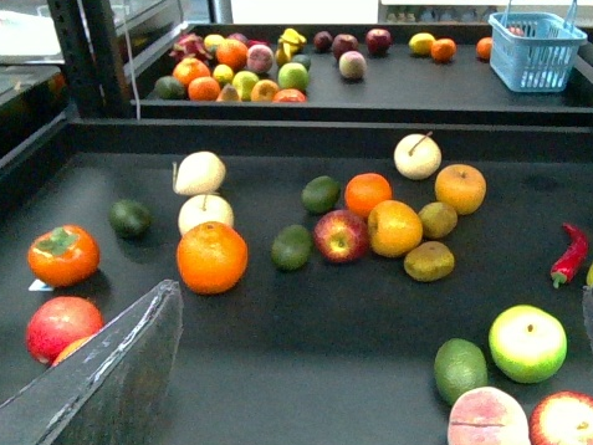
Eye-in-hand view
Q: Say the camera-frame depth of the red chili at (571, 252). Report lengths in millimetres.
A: 731 millimetres
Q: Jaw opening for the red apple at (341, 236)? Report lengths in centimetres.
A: 7.9 centimetres
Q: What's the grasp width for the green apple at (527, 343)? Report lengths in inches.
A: 3.3 inches
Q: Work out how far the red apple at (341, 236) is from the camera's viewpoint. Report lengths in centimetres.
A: 71.4 centimetres
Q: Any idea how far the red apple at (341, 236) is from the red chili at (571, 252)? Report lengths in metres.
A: 0.343 metres
